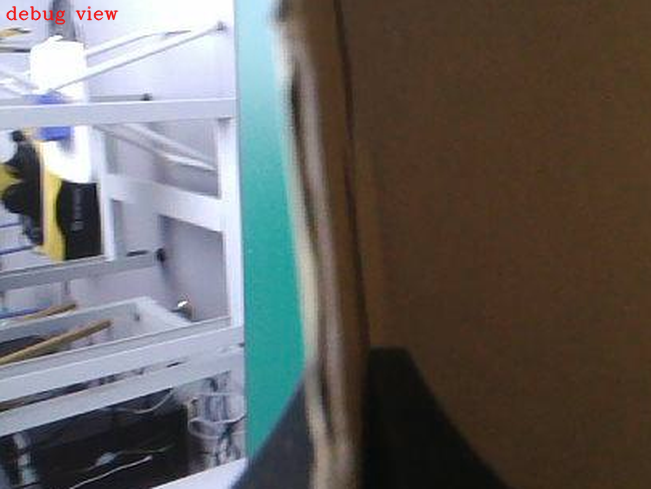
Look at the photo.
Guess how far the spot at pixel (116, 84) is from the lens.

9.1 feet

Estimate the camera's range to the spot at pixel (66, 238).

9.4 feet

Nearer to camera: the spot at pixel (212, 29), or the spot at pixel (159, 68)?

the spot at pixel (212, 29)

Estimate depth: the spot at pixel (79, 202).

9.3 feet

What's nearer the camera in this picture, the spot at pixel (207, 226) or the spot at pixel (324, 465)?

the spot at pixel (324, 465)

